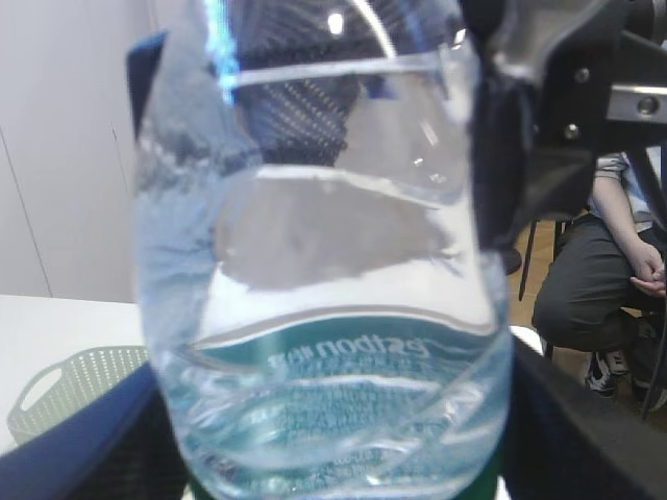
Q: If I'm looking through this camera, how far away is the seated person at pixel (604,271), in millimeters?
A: 1267 mm.
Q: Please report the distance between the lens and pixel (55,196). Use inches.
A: 51.6 in.
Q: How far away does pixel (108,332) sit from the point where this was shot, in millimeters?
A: 846 mm.
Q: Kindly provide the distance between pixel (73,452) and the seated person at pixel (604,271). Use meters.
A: 1.385 m.
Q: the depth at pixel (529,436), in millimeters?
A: 95 mm.
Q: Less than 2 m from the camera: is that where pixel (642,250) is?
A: Yes.
